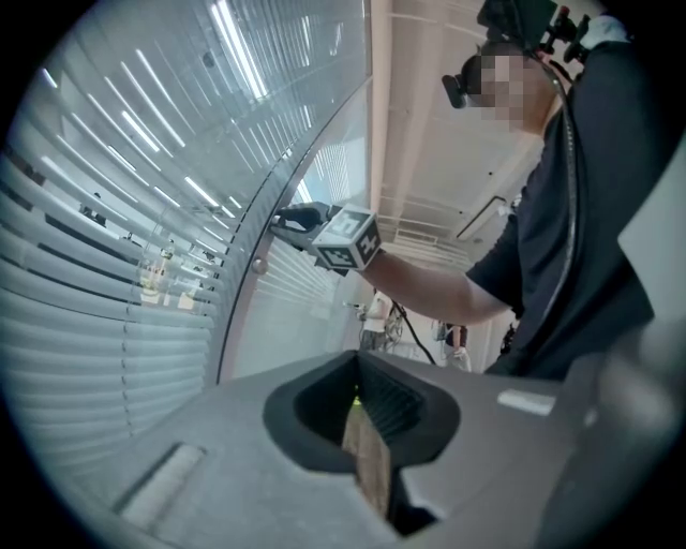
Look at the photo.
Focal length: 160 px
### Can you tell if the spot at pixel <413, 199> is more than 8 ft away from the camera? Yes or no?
yes

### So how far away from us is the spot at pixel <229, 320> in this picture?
approximately 0.9 ft

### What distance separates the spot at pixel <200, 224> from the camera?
approximately 0.6 ft

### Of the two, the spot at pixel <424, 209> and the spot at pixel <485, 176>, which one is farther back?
the spot at pixel <424, 209>

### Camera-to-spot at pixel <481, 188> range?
approximately 7.5 ft

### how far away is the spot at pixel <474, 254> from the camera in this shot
approximately 11.5 ft

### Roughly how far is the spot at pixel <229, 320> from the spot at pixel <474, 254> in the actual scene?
approximately 15.8 ft

